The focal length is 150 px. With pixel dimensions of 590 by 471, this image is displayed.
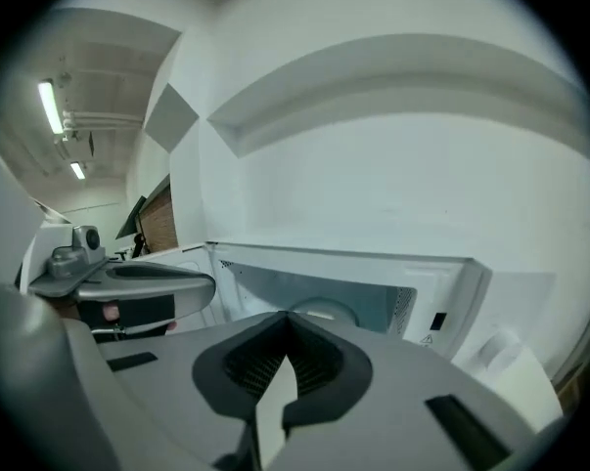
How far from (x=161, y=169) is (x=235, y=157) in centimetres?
74.5

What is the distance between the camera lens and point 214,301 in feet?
0.781

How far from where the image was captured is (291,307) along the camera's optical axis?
14.22 inches

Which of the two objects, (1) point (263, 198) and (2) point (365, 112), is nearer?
(2) point (365, 112)

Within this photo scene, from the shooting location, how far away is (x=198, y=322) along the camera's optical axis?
0.210 meters

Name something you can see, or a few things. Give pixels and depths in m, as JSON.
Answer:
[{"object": "white dish", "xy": [322, 311], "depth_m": 0.335}]

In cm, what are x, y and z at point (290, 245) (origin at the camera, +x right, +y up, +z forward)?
(-0.5, -1.1, 16.0)

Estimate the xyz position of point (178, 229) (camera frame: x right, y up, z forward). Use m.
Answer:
(-0.620, 0.035, 0.666)

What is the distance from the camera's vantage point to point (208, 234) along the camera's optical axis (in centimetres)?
51.2

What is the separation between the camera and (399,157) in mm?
331

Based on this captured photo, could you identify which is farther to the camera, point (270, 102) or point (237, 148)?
point (237, 148)

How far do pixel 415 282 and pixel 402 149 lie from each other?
400 mm

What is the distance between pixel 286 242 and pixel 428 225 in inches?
16.27

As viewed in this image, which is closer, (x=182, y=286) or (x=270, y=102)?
(x=182, y=286)

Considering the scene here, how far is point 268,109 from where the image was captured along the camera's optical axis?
0.480m

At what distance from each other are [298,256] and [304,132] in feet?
1.549

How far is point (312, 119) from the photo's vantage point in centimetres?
42.0

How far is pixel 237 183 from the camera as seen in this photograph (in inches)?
24.10
